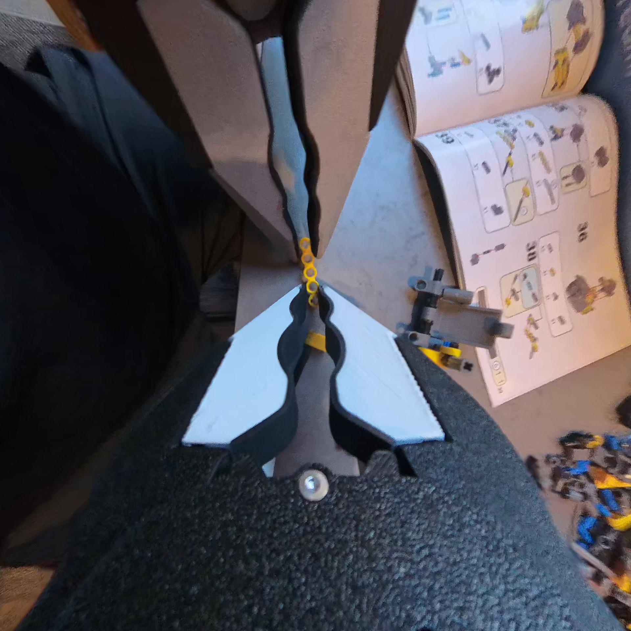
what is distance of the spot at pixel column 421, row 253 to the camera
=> 169 mm
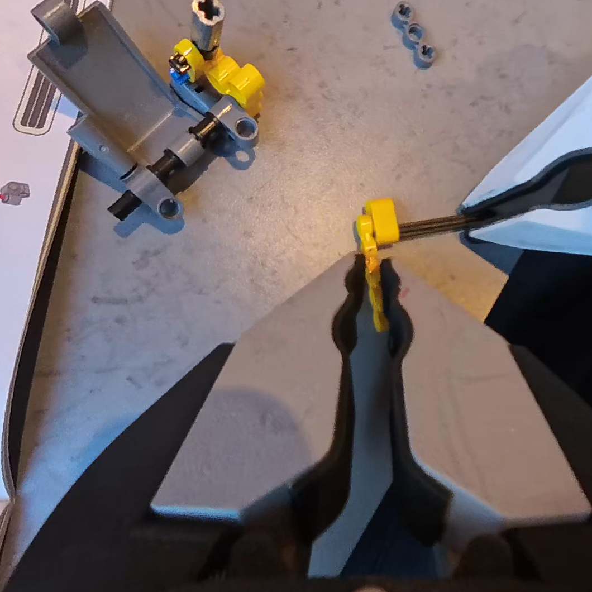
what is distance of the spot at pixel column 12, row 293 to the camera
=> 133 mm
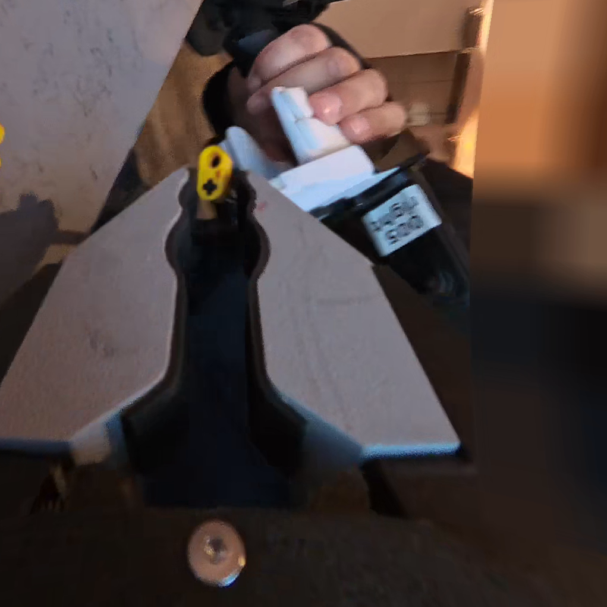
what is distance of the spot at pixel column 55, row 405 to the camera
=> 67 mm
